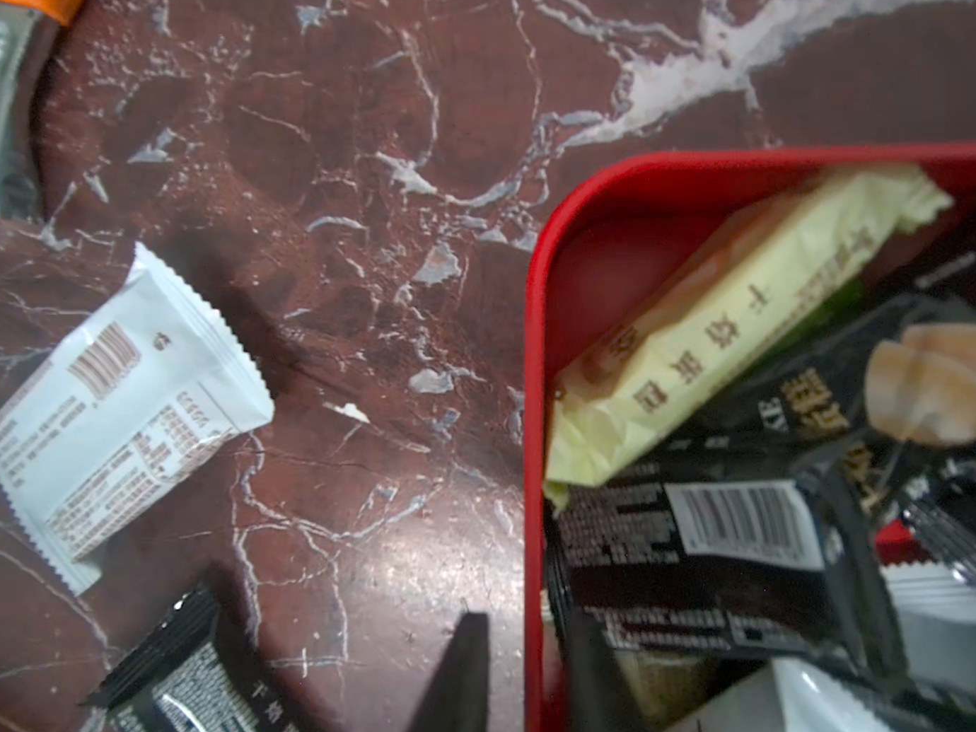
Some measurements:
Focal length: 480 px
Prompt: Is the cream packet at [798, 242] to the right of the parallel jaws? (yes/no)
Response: yes

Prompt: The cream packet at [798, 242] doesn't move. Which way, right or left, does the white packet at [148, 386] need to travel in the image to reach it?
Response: right

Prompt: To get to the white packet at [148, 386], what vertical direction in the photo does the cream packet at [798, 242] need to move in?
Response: down

